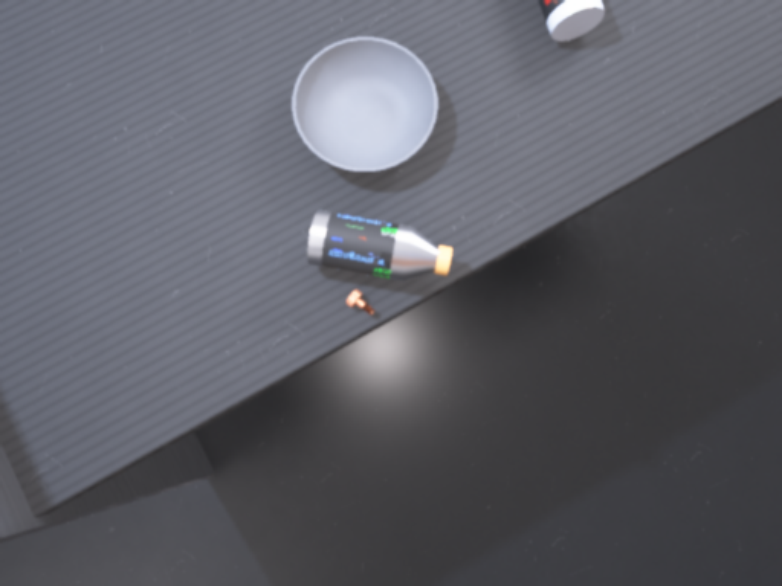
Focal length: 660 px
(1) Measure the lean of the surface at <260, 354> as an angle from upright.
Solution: About 90 degrees
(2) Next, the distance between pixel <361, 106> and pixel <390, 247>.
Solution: About 7.7 in
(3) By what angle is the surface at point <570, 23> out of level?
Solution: About 89 degrees
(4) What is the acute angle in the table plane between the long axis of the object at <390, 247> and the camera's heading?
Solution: About 81 degrees
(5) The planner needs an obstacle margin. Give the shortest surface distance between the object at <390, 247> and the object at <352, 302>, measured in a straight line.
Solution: About 0.7 in
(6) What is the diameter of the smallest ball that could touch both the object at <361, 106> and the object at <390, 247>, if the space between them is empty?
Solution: About 1.9 in
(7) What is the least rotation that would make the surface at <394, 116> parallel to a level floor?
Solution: About 2 degrees
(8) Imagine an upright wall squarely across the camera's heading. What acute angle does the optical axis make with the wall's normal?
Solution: About 79 degrees
